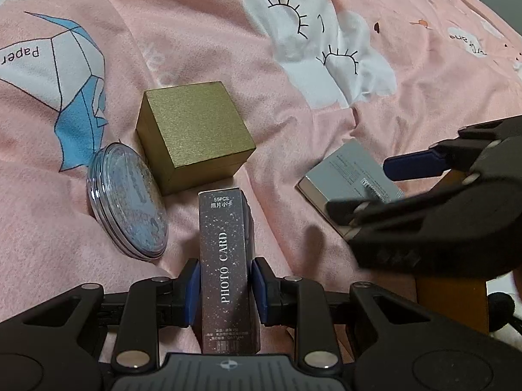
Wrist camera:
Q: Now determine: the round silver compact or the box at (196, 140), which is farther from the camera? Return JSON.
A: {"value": "box"}
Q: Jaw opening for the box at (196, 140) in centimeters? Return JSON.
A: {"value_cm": 6.7}
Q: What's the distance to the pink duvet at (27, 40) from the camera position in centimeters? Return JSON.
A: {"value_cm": 14.1}
